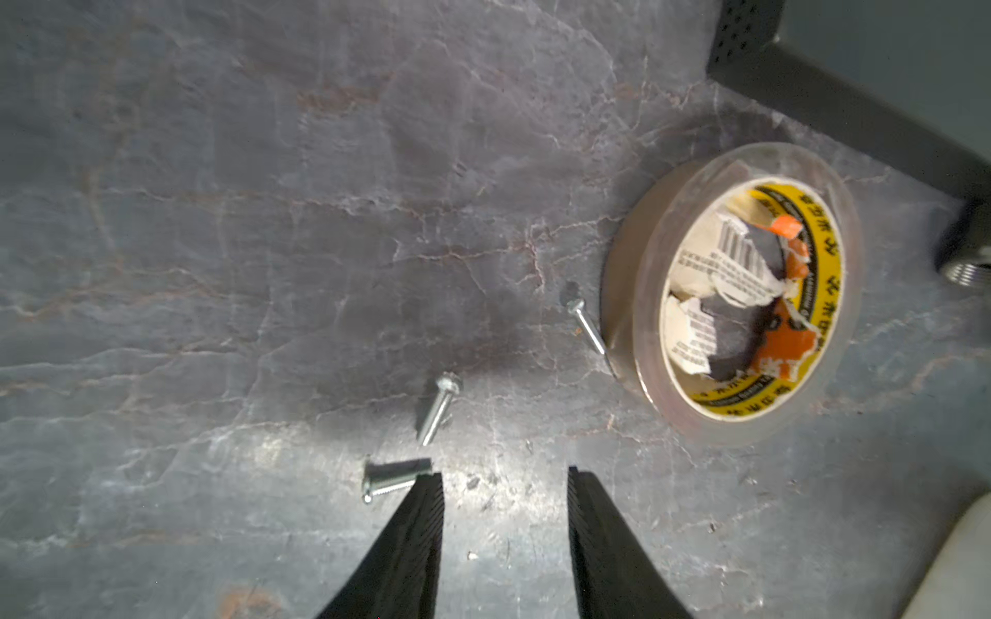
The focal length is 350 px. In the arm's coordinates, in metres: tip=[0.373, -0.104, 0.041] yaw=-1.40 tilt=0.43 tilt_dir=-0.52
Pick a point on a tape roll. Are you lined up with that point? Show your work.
Tape roll: at (734, 411)
Spot straight below the gripper: (478, 442)
Offset right in the image: about 0.093 m
Offset up in the image: about 0.006 m
Image right, in the arm's axes = (cos(yaw), sin(yaw)) = (cos(-1.40), sin(-1.40)) = (0.170, -0.985)
Image up, in the arm's axes = (-sin(yaw), cos(yaw)) = (0.985, 0.170)
Move = offset right * image right + offset up * image up = 0.093 * (0.170, -0.985) + 0.006 * (0.985, 0.170) = (0.022, -0.091) m
Goal = tip + move = (0.373, -0.104) + (0.022, -0.091) = (0.395, -0.195) m
Distance to move = sqrt(0.022^2 + (-0.091)^2) = 0.094 m
Lined up (within 0.02 m)? 0.094 >= 0.02, so no
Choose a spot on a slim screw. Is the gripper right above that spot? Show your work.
Slim screw: at (449, 383)
Spot straight below the gripper: (478, 442)
Offset right in the image: about -0.010 m
Offset up in the image: about 0.022 m
Image right, in the arm's axes = (cos(yaw), sin(yaw)) = (cos(-1.40), sin(-1.40)) = (0.170, -0.985)
Image up, in the arm's axes = (-sin(yaw), cos(yaw)) = (0.985, 0.170)
Move = offset right * image right + offset up * image up = -0.010 * (0.170, -0.985) + 0.022 * (0.985, 0.170) = (0.020, 0.014) m
Goal = tip + move = (0.373, -0.104) + (0.020, 0.014) = (0.393, -0.090) m
Distance to move = sqrt(0.020^2 + 0.014^2) = 0.024 m
Lined up (within 0.02 m)? 0.024 >= 0.02, so no
